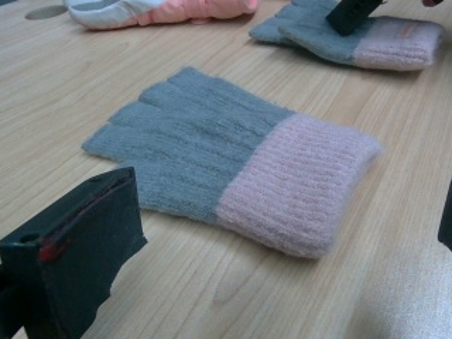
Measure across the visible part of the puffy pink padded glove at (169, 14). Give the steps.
Real size ≈ 17.0 cm
Edge pixels: (71, 14), (240, 14)
Size in the image = 240 − 71 = 169 px
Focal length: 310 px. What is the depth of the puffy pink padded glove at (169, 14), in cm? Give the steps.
Distance from the camera = focal length × real size / size in the image = 310 × 17.0 / 169 = 31.2 cm
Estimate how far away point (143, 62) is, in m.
0.27
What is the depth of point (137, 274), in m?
0.13
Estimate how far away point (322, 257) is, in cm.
13.1
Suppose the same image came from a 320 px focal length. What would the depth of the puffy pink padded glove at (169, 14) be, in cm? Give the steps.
Distance from the camera = focal length × real size / size in the image = 320 × 17.0 / 169 = 32.2 cm
